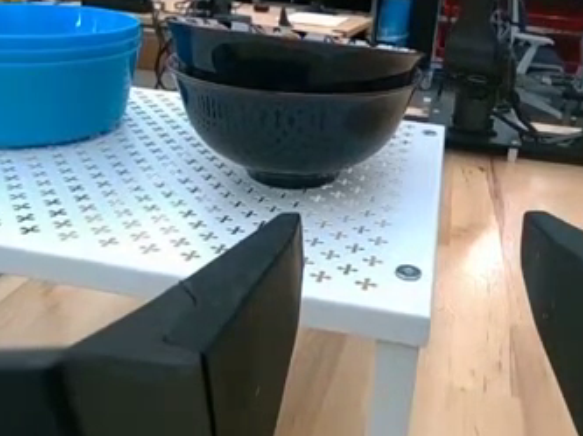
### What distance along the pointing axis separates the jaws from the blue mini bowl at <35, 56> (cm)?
16.5

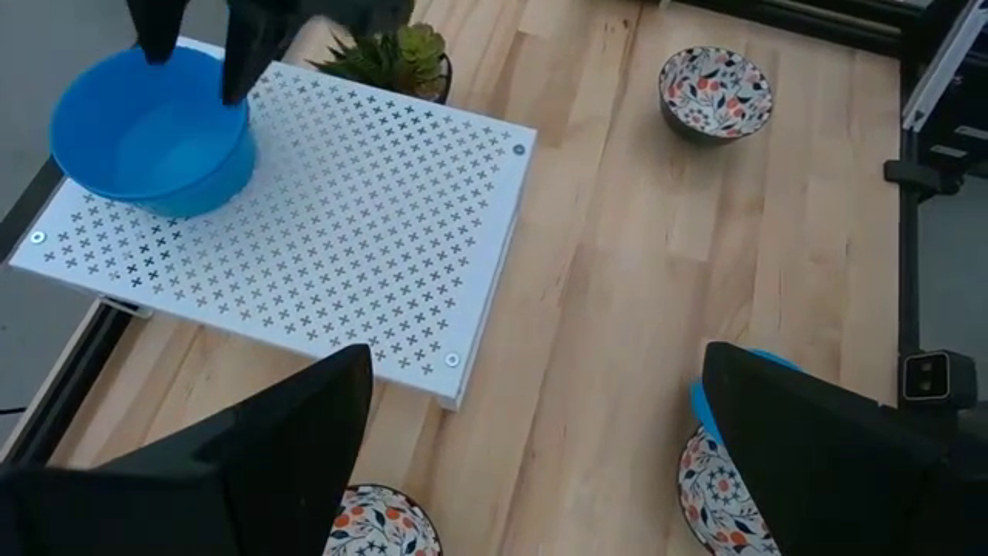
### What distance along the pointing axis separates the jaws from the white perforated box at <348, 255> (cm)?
24.3

